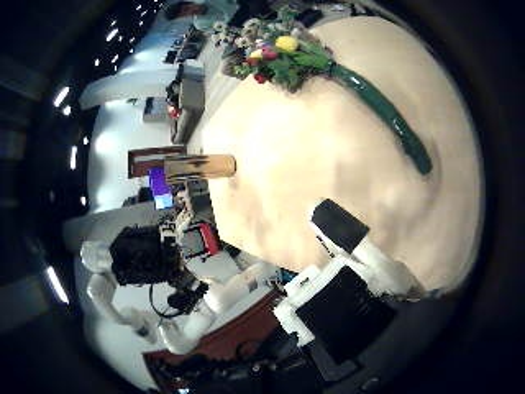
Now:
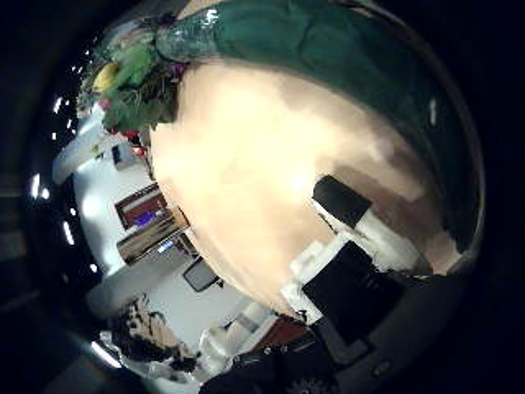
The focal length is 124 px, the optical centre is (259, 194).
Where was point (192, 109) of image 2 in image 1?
[316, 94]
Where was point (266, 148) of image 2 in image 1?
[353, 124]
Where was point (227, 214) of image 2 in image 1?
[310, 153]
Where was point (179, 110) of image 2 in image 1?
[302, 90]
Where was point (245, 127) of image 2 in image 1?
[347, 115]
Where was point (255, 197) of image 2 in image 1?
[339, 143]
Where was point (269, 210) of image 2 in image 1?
[344, 149]
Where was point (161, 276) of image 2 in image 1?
hidden
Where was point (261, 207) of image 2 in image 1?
[340, 148]
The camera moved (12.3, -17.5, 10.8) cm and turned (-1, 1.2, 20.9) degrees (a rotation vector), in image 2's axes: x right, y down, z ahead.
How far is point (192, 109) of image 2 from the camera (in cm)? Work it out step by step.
Same point in image 1: (316, 94)
Lens distortion: too large to triangulate
Depth by eye ≈ 12.5 cm
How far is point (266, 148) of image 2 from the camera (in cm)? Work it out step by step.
Same point in image 1: (353, 124)
Lens distortion: too large to triangulate
Depth by eye ≈ 9.2 cm
